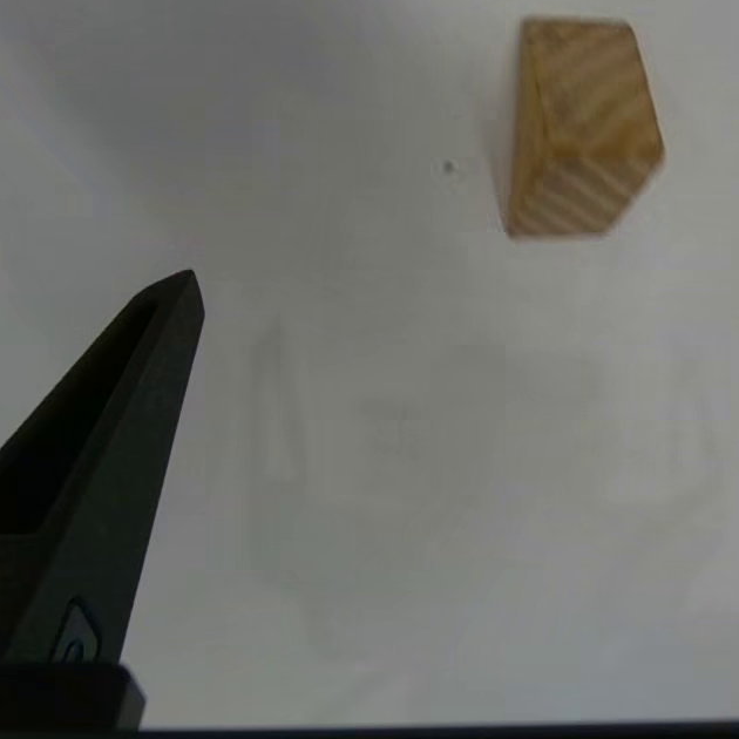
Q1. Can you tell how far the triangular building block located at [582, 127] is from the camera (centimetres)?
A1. 15.8 centimetres

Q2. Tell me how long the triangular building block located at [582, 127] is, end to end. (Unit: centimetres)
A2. 4.8 centimetres

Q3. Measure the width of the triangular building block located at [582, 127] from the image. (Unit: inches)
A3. 1.3 inches

